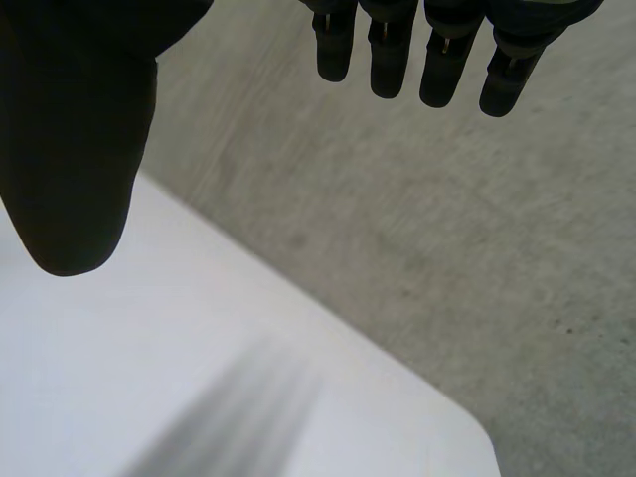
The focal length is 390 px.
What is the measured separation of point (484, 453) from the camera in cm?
56.8

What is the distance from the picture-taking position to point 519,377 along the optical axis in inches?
24.78

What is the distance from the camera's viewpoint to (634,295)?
1.867 feet

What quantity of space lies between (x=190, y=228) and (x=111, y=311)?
281mm

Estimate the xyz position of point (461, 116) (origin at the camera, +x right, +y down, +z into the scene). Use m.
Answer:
(0.221, -0.179, 0.588)

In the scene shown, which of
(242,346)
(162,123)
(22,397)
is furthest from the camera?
(162,123)

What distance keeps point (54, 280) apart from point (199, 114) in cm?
41.1

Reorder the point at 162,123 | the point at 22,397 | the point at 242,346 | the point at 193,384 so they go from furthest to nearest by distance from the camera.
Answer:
the point at 162,123
the point at 242,346
the point at 193,384
the point at 22,397

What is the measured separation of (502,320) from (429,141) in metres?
0.307

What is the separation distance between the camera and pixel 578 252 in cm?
57.8

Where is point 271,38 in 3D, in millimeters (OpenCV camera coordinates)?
(-70, -324, 640)

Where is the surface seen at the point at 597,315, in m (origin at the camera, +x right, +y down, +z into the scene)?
(0.428, 0.121, 0.586)

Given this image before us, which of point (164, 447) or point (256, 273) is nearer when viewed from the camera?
point (164, 447)

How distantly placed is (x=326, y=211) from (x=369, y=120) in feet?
0.531

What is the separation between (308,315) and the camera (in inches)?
24.60

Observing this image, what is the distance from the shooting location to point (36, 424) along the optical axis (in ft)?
0.860

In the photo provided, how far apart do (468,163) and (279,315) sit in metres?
0.365

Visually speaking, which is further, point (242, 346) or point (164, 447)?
point (242, 346)

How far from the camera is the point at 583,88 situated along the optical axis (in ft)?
1.781

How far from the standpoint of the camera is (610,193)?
0.555 meters

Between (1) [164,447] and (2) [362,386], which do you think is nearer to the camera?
(1) [164,447]

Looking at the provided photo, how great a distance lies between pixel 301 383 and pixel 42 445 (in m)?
0.268

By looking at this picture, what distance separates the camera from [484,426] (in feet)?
2.151
